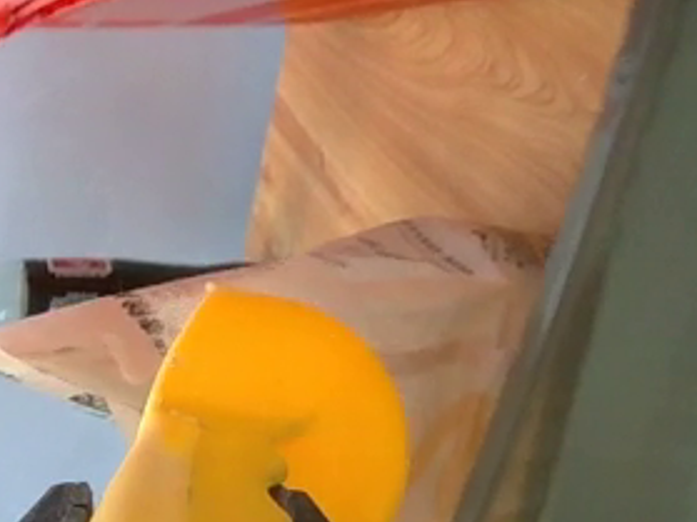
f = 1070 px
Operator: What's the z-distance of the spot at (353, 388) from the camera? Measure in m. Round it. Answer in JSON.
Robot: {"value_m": 0.18}
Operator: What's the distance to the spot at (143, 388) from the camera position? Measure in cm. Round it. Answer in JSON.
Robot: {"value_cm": 32}
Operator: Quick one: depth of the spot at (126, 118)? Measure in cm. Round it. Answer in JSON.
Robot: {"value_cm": 85}
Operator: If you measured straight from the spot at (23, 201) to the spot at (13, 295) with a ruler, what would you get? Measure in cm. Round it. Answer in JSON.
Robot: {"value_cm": 14}
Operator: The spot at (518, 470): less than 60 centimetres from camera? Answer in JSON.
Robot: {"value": true}
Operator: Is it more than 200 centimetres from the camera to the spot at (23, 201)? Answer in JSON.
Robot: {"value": false}
